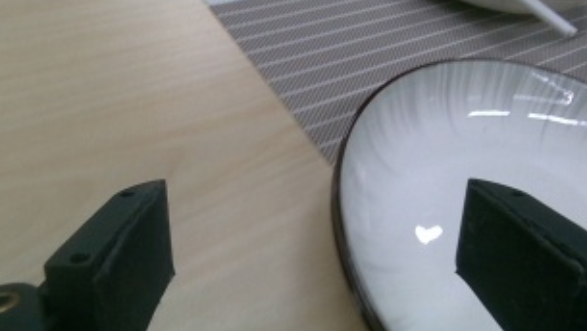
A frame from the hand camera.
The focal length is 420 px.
From the viewpoint of this photo, the spot at pixel (541, 120) is 21 cm away.
Between the spot at pixel (407, 39) and the spot at pixel (189, 281), the distance is 21 cm.
Of the two, the spot at pixel (397, 316) and the spot at pixel (407, 39), the one nearest the camera is the spot at pixel (397, 316).
The spot at pixel (189, 281) is at a depth of 16 cm.
